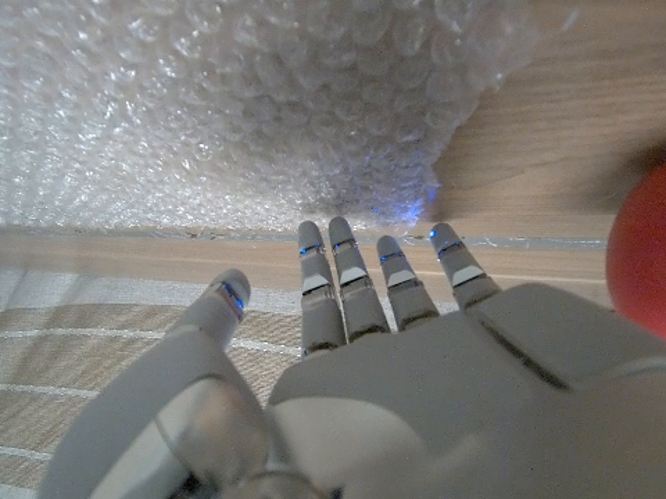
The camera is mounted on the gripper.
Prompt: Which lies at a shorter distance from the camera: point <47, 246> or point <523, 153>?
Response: point <523, 153>

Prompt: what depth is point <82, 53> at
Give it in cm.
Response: 9.4 cm

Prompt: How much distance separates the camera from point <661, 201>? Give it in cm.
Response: 11.4 cm

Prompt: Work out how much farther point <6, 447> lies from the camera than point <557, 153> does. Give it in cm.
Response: 44.6 cm

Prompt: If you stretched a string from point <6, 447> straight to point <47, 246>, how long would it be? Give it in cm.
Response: 50.9 cm

